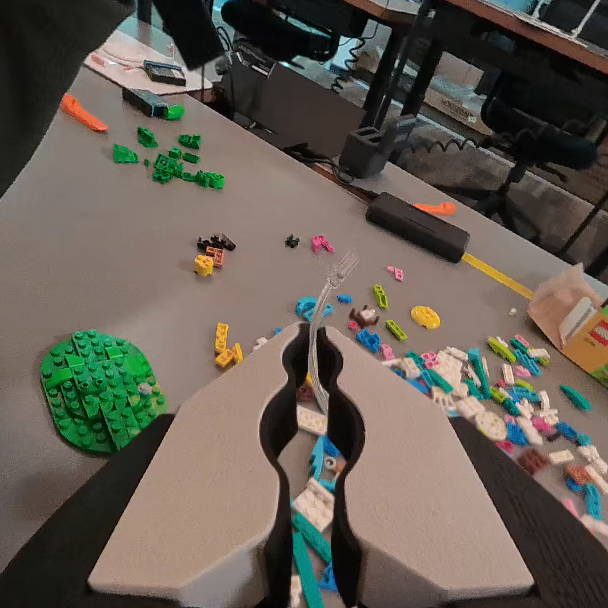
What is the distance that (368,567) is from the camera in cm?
6.4

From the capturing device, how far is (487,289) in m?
0.55

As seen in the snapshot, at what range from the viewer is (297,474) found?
283 millimetres

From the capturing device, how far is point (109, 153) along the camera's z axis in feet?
1.77

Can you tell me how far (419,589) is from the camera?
59mm

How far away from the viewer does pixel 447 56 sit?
4231mm

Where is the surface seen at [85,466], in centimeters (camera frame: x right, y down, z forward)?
(-12.0, 9.3, 24.9)

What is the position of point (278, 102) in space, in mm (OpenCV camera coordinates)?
(-37, -307, 798)

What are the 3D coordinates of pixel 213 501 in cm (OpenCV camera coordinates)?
(-1.5, 3.4, 7.3)

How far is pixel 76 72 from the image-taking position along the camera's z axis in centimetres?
22.6

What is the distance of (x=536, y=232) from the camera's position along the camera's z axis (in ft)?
8.37

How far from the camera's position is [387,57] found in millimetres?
2141
